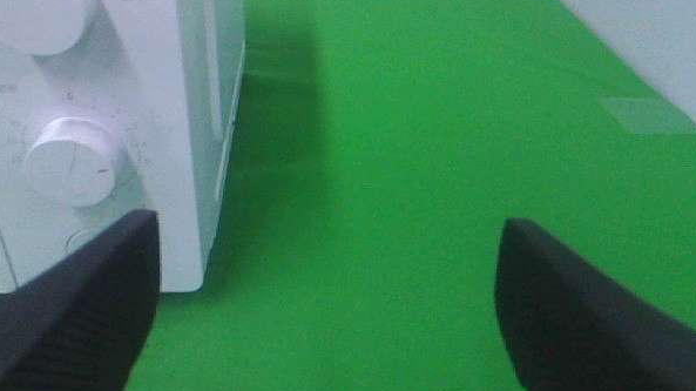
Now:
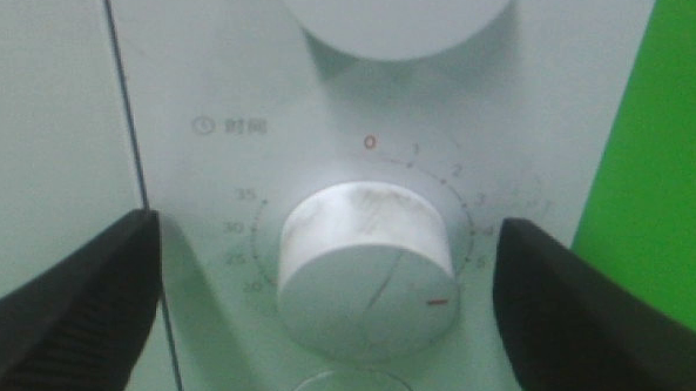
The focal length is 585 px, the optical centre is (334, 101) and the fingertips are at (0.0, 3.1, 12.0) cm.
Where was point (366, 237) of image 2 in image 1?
[61, 137]
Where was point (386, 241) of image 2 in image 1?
[68, 139]
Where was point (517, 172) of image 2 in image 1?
[148, 111]
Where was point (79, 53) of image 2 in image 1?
out of view
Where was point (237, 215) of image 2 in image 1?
[12, 135]
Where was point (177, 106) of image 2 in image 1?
out of view
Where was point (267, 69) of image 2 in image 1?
[12, 60]
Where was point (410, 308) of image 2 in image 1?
[90, 174]
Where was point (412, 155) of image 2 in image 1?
[93, 103]
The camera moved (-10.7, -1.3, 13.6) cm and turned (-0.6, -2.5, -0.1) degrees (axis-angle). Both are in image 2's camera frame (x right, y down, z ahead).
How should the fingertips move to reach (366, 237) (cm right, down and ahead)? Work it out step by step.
Same point in image 1: (61, 137)
Lens distortion: small
Corrected for the turn = (61, 137) rotated by (0.6, 2.5, 0.1) degrees = (92, 130)
Shift in x = 92 - 366 = -274 px
Pixels from centre = 92 - 334 = -242 px
Depth = (focal length × move right - pixels from centre × move ahead) / shift = (585 × (-10.7) - (-242) × 13.6) / (-274) = (-6259.5 - (-3291.2)) / (-274) = -2968.3 / (-274) = 10.8 cm
Right of the camera = (x - centre x) × depth / focal length = (366 - 334) × 10.8 / 585 = 0.6 cm
Down from the camera = (y - centre y) × depth / focal length = (237 - 101) × 10.8 / 585 = 2.5 cm
Offset = (right, down, depth) - fingertips = (0.6, 2.5, 10.8) - (0.0, 3.1, 12.0) = (0.6, -0.6, -1.2) cm
Would closing now pinch that exact spot? maybe
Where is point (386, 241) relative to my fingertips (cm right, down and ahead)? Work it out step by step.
Same point in image 1: (68, 139)
Lens distortion: small
Corrected for the turn = (68, 139) rotated by (0.6, 2.5, 0.1) degrees = (98, 132)
Shift in x = 98 - 386 = -288 px
Pixels from centre = 98 - 334 = -236 px
Depth = (focal length × move right - pixels from centre × move ahead) / shift = (585 × (-10.7) - (-236) × 13.6) / (-288) = (-6259.5 - (-3209.6)) / (-288) = -3049.9 / (-288) = 10.6 cm
Right of the camera = (x - centre x) × depth / focal length = (386 - 334) × 10.6 / 585 = 0.9 cm
Down from the camera = (y - centre y) × depth / focal length = (241 - 101) × 10.6 / 585 = 2.5 cm
Offset = (right, down, depth) - fingertips = (0.9, 2.5, 10.6) - (0.0, 3.1, 12.0) = (0.9, -0.6, -1.4) cm
Would closing now pinch that exact spot? maybe
